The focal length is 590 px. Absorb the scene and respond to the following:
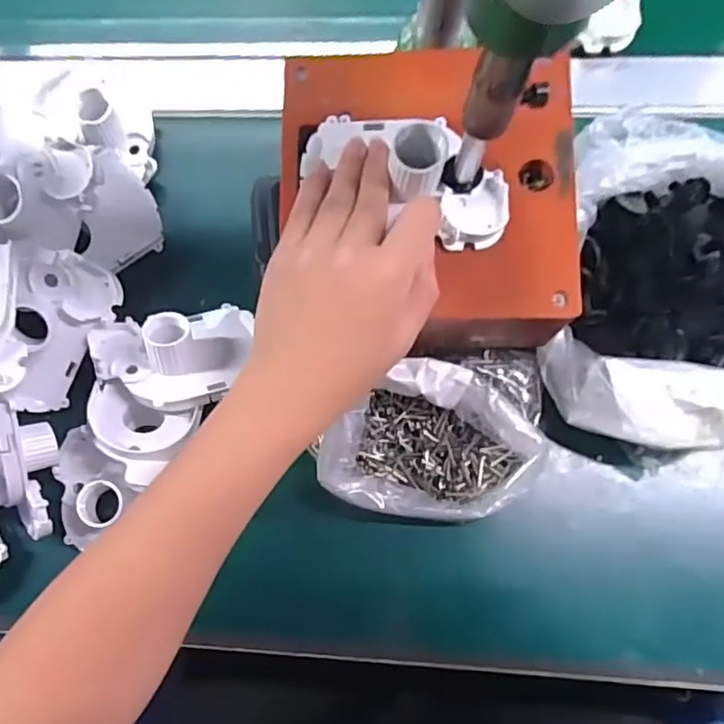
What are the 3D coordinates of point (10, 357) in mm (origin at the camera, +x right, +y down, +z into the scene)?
(-181, -2, 287)

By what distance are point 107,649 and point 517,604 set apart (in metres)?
0.238

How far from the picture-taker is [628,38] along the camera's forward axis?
45.3 cm

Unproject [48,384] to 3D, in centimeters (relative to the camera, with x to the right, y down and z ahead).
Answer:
(-19.4, 1.5, 34.5)

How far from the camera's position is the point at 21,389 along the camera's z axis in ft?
1.113

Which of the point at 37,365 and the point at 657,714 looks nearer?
the point at 37,365

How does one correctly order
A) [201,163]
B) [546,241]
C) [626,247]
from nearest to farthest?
[546,241] → [626,247] → [201,163]

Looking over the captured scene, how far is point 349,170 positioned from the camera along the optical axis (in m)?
0.329

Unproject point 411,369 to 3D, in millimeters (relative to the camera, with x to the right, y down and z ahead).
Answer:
(25, 8, 342)

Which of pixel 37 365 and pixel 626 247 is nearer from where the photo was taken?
pixel 37 365

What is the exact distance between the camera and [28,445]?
0.324 metres

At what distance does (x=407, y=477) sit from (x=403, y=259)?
0.448ft

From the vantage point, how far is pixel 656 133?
41.2 centimetres

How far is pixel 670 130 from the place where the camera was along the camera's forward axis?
0.410 m

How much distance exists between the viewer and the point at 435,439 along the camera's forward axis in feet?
1.193

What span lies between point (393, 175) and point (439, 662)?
0.273 m

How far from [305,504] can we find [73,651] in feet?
0.520

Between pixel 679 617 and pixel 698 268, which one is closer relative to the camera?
pixel 679 617

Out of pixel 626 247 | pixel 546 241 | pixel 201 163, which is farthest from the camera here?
pixel 201 163

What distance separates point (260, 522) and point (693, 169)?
326 mm

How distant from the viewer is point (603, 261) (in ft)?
1.237

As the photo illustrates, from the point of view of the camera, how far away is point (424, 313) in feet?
1.005

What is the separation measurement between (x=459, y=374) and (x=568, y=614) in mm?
155
